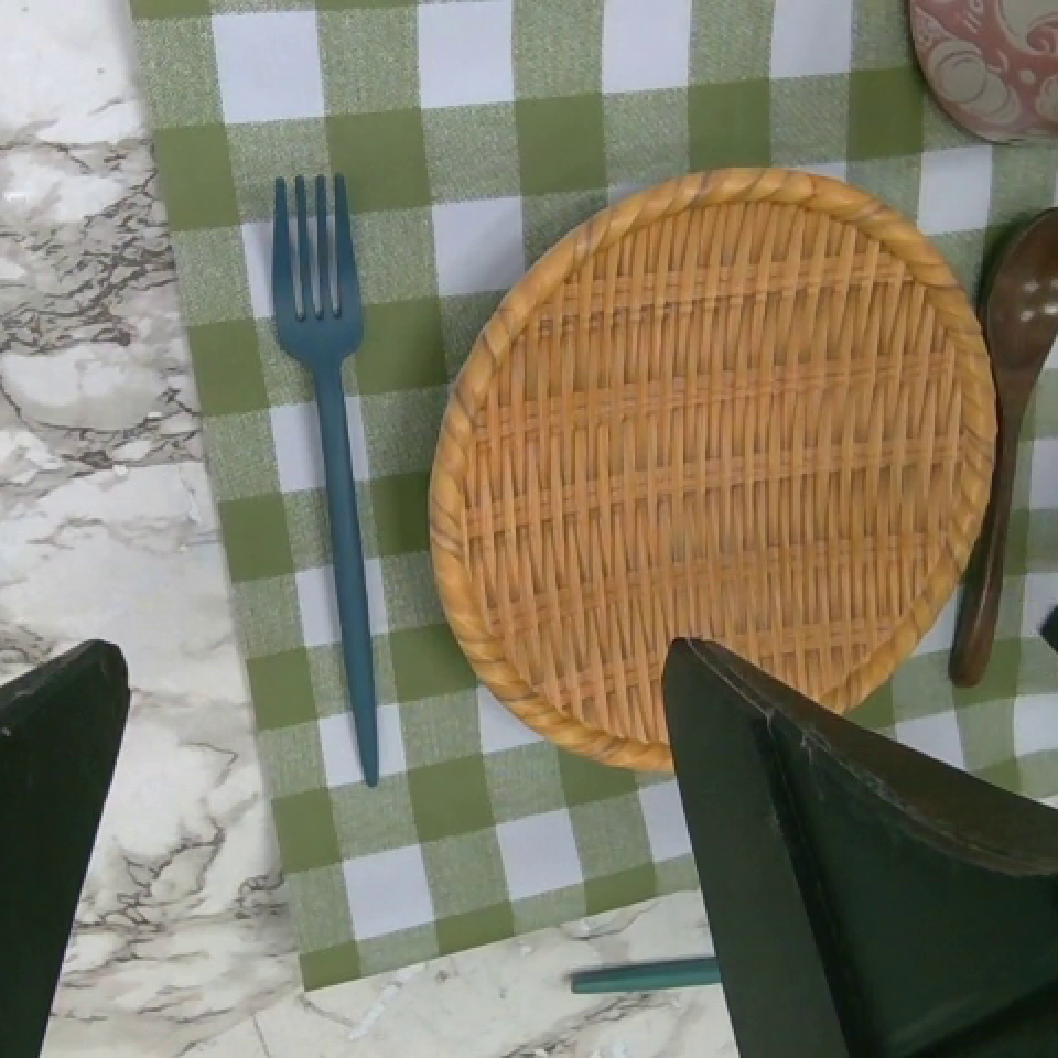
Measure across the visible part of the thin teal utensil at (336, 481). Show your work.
Physical size ≈ 17.8 cm
Edge pixels: (302, 176), (370, 785)
Apparent size = √((370 - 302)² + (785 - 176)²) = 613 px
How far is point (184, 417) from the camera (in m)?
0.257
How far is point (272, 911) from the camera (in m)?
0.310
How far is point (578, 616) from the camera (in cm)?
28.5
